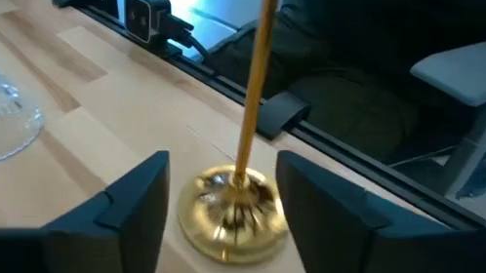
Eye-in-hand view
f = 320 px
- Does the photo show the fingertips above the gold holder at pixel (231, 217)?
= yes
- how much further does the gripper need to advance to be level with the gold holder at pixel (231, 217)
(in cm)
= 5.9
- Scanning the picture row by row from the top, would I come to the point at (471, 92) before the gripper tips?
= yes
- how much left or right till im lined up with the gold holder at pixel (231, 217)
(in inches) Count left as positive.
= -0.4
